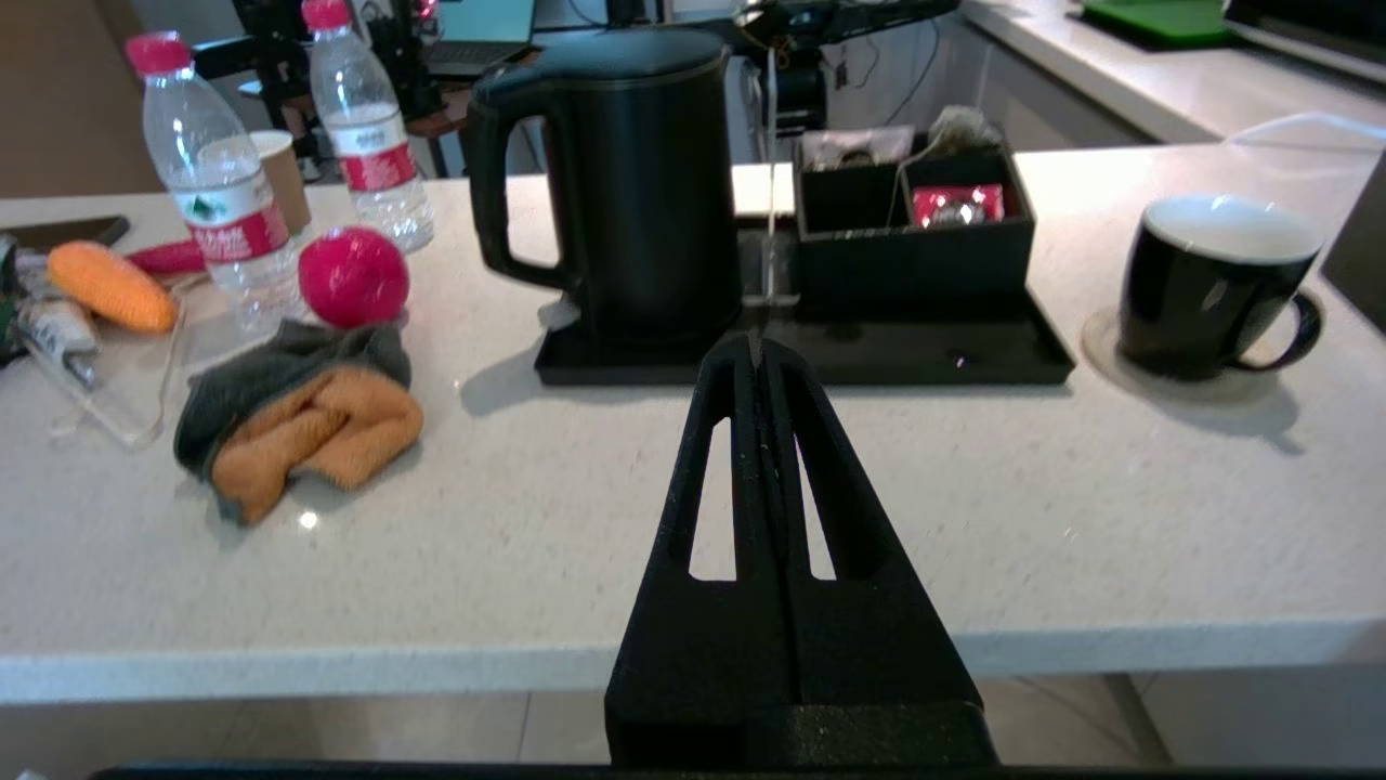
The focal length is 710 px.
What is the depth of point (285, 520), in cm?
40.5
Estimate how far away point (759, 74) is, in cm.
156.9
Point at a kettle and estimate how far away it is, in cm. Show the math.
Position in the image: (639, 184)
Edge pixels: (471, 197), (731, 180)
Size in pixels = sqrt((731 - 471)^2 + (197 - 180)^2) = 261 px
Physical size: about 17.2 cm
Depth = focal length * physical size / size in pixels = 710 * 17.2 / 261 = 46.8 cm
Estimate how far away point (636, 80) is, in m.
0.415
